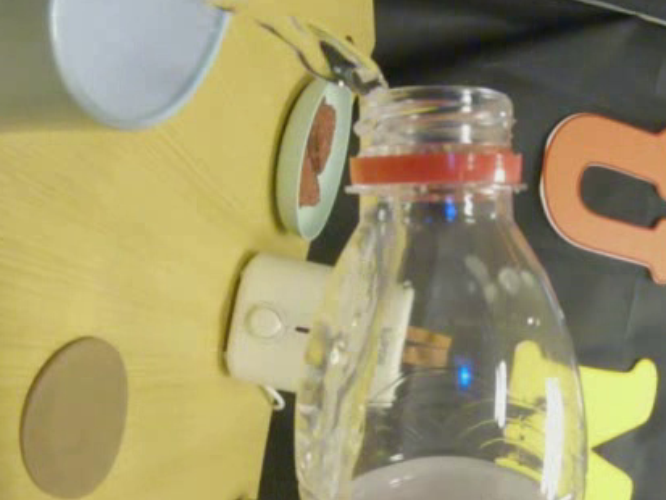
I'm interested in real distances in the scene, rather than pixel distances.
Q1. Please determine how far apart point column 541, row 173 and point column 465, row 270 are.
A1. About 84.2 centimetres.

Q2. From the camera, how far is point column 457, row 437?
A2. Around 8.3 centimetres.

Q3. 70 centimetres: is the round brown coaster seen at column 74, row 416 farther than that from the camera?
A3. No

Q4. Which object has the greater depth, point column 521, row 91 or point column 465, row 270?
A4. Point column 521, row 91 is further away.

Q5. What is the range offset of point column 566, row 292 behind point column 418, row 223?
A5. Depth difference is 70.5 centimetres.

Q6. Could you estimate how far point column 541, row 173 is from the camera?
A6. Around 84.9 centimetres.

Q7. Is it more than 200 centimetres from the camera to point column 400, row 37?
A7. No

